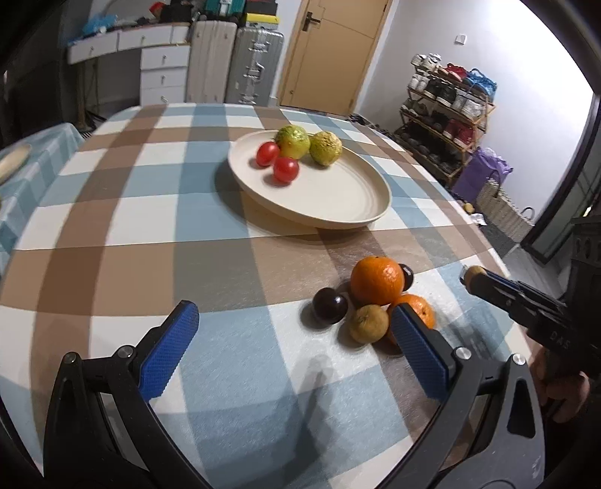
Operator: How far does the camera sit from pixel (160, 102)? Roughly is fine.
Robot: I'd estimate 143 cm.
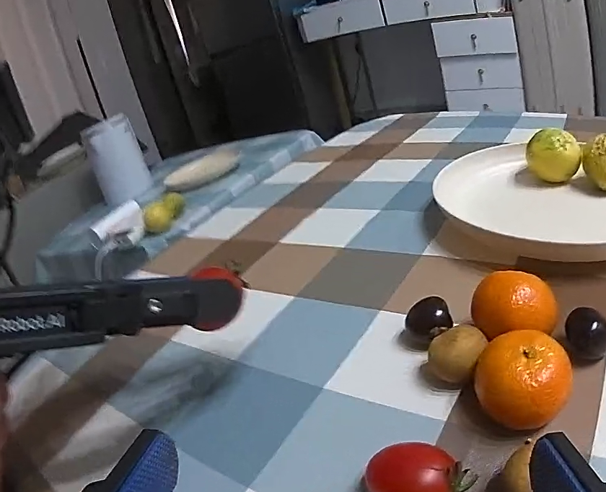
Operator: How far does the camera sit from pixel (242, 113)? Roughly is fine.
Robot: I'd estimate 279 cm.
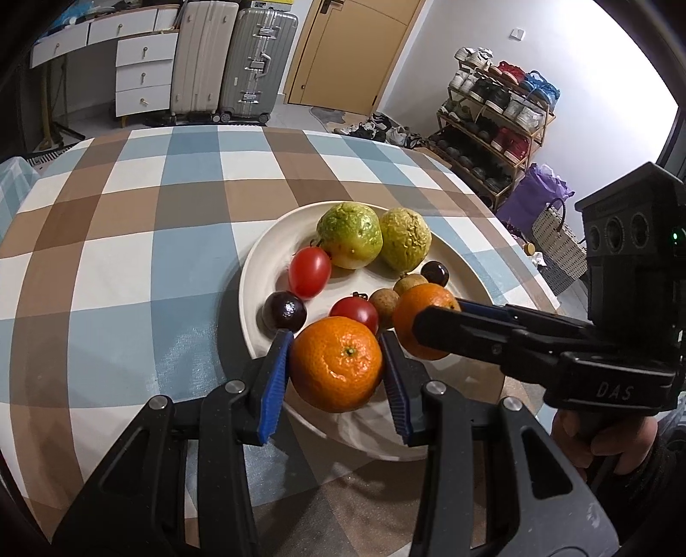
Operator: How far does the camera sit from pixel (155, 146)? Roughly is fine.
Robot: I'd estimate 29 cm.
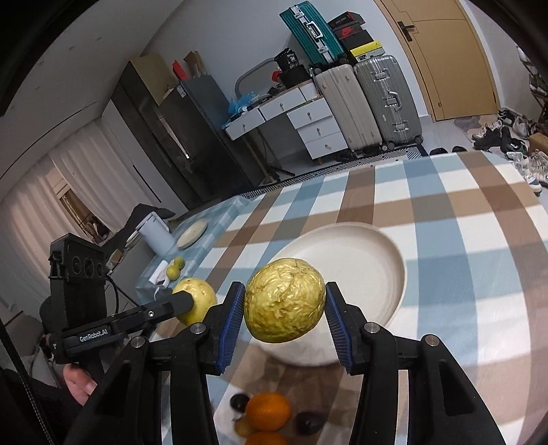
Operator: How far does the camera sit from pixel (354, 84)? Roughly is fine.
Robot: I'd estimate 131 cm.
